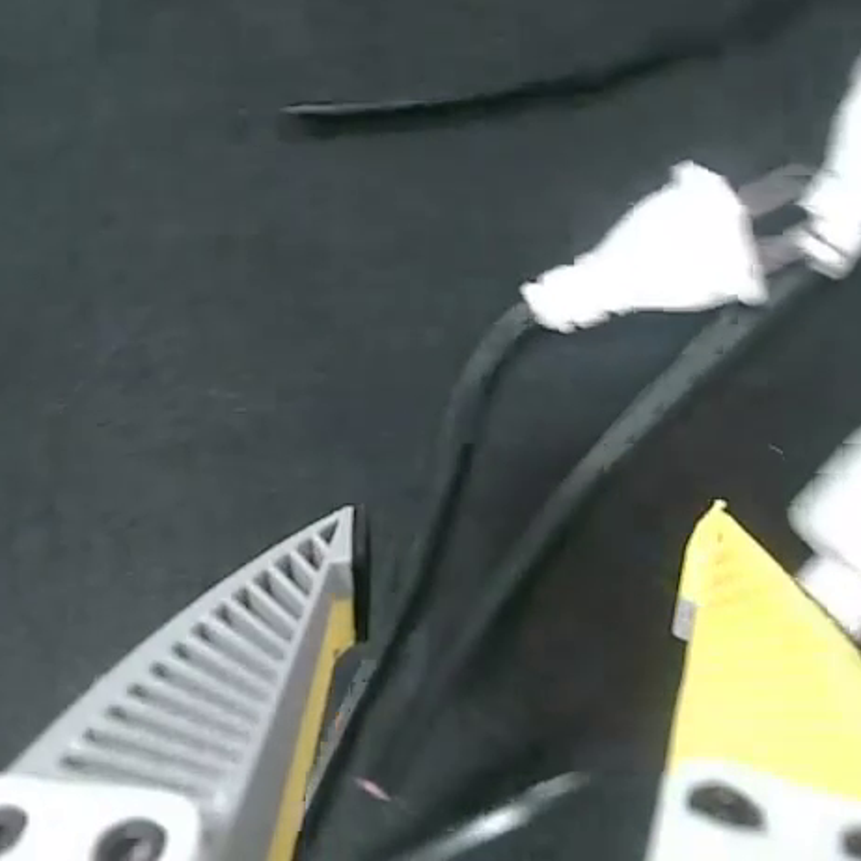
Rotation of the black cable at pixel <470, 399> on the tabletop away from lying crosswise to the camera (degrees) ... 67
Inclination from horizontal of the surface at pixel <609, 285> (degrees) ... 26
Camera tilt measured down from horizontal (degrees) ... 85
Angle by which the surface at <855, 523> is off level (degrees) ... 26
